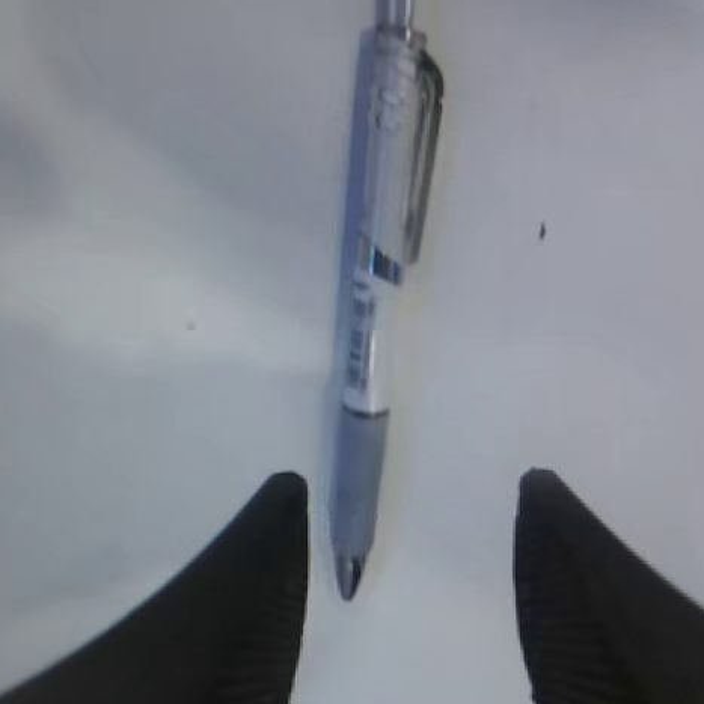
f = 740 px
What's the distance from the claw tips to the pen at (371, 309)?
6.1 centimetres.

